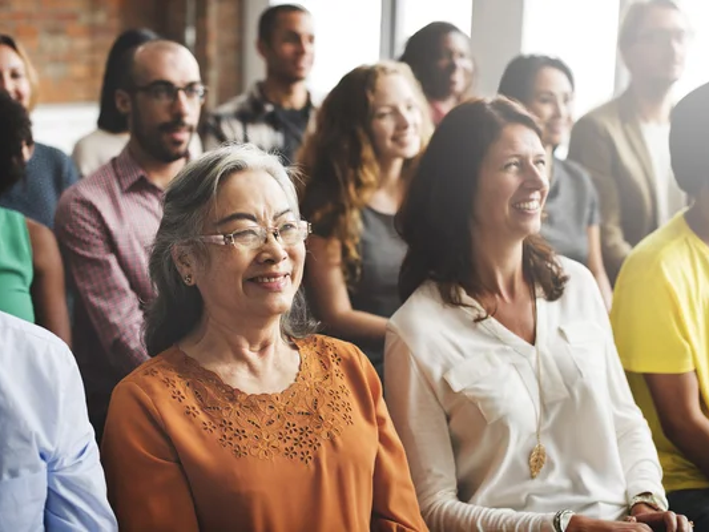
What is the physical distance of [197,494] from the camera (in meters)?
1.67

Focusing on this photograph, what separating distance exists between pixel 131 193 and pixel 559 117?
1.27m

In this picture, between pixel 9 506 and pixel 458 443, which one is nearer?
pixel 9 506

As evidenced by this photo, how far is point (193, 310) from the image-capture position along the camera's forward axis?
1852mm

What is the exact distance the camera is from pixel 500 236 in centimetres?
218

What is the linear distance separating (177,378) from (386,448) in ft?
1.23

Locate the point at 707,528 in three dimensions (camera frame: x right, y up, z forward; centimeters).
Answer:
(73, -54, 230)

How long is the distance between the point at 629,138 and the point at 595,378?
1526mm

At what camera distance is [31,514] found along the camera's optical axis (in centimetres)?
149

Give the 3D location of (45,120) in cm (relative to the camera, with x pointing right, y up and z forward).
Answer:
(-167, 79, 603)

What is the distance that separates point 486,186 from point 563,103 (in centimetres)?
124

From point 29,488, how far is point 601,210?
2.31 m

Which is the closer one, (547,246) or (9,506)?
(9,506)

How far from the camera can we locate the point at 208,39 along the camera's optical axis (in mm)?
6175

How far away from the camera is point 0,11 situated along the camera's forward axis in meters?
5.95

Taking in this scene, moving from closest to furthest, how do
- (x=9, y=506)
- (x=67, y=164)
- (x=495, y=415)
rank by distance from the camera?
(x=9, y=506), (x=495, y=415), (x=67, y=164)

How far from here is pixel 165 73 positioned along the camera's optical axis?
301cm

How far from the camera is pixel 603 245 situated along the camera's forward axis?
133 inches

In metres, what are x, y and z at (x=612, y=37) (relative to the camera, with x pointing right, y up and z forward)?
(0.99, 0.87, 4.28)

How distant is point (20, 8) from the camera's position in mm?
6018

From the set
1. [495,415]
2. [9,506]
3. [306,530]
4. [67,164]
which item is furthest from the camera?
[67,164]

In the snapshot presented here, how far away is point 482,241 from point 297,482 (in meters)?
0.70

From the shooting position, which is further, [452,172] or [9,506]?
[452,172]
